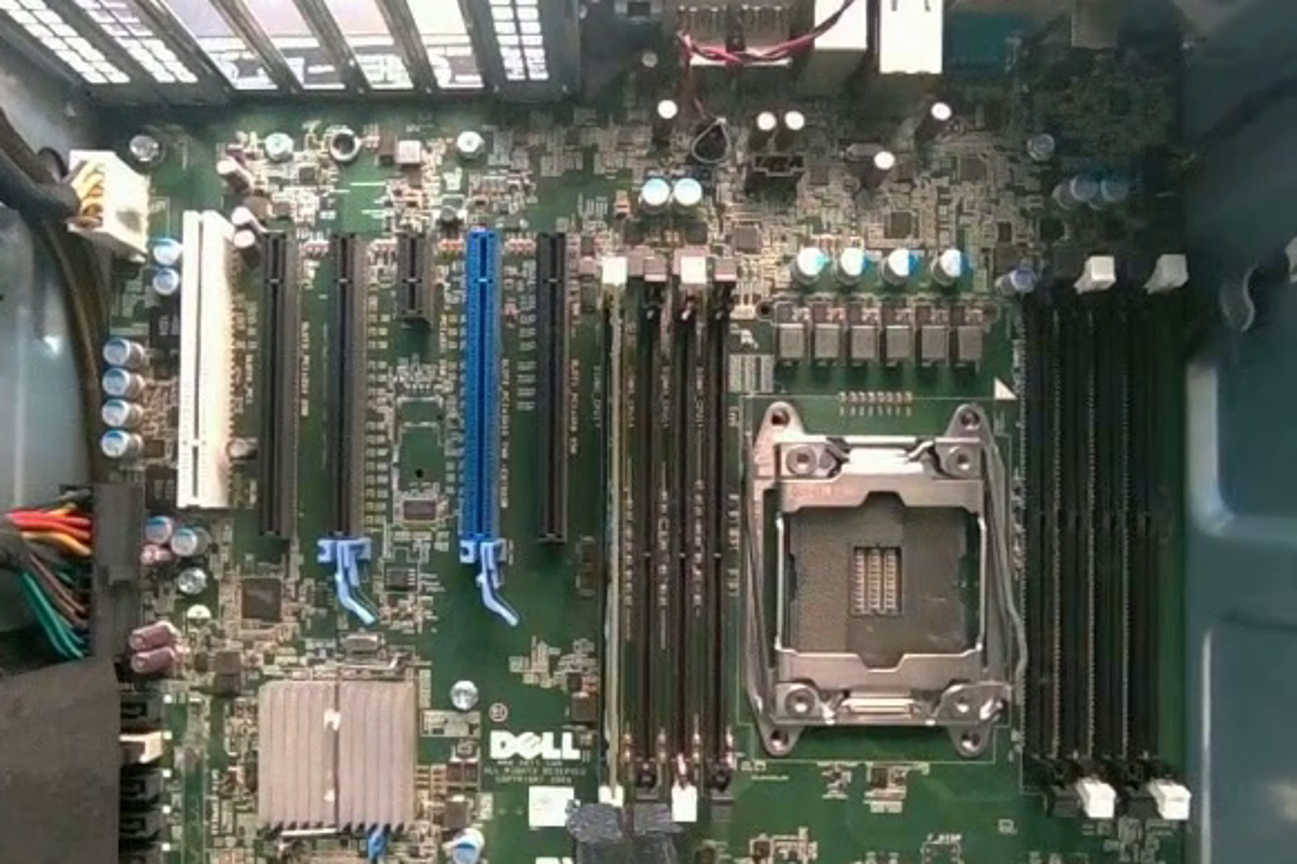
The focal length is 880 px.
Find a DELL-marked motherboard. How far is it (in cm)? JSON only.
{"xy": [532, 742], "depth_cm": 26.2}
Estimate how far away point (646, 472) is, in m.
0.262
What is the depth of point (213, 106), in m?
0.270
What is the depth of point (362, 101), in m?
0.268
